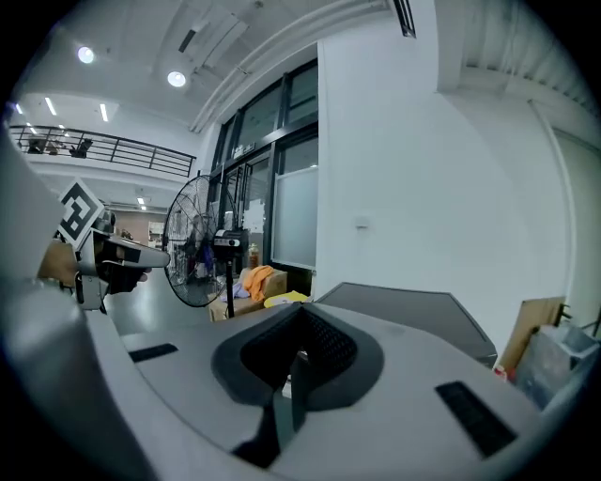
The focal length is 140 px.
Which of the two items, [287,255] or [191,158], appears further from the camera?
[191,158]

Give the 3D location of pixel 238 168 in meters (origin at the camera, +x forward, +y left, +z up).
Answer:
(2.577, 1.276, 1.348)

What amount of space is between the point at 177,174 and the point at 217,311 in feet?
16.721

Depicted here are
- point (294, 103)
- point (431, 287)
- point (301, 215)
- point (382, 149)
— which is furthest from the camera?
point (294, 103)

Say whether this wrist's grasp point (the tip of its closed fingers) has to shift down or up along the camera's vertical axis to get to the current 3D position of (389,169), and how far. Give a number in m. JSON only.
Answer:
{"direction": "up", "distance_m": 0.535}

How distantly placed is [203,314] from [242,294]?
3.102 ft

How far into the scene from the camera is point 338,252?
1.113 meters

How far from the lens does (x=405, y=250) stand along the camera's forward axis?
833 mm

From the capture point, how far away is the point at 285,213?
6.278 ft

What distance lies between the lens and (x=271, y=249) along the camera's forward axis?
2.029m

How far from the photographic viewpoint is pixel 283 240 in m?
1.939

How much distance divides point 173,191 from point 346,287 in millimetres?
5612

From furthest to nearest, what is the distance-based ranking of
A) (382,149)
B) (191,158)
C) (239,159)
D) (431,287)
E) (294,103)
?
(191,158) > (239,159) > (294,103) > (382,149) > (431,287)

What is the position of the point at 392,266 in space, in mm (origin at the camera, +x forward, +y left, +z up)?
(879, -620, -213)

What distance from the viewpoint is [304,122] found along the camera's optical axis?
1642mm

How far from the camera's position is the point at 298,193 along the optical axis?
1803 millimetres

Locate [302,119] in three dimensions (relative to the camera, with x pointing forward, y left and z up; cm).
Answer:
(166.5, -0.7, 161.4)

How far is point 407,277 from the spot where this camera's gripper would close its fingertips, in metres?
1.032

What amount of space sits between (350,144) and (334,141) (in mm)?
163

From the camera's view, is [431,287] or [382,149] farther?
[382,149]

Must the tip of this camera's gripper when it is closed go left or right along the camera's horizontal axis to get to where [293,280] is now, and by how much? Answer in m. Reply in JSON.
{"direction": "left", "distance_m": 0.116}

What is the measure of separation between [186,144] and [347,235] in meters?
6.276

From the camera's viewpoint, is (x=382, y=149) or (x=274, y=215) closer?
(x=382, y=149)

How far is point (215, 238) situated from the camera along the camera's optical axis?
0.737 m

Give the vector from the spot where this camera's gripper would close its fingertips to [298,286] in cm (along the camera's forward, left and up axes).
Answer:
(177.8, 5.1, -64.0)

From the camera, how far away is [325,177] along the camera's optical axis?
117.3cm

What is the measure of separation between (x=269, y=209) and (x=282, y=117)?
1.750 metres
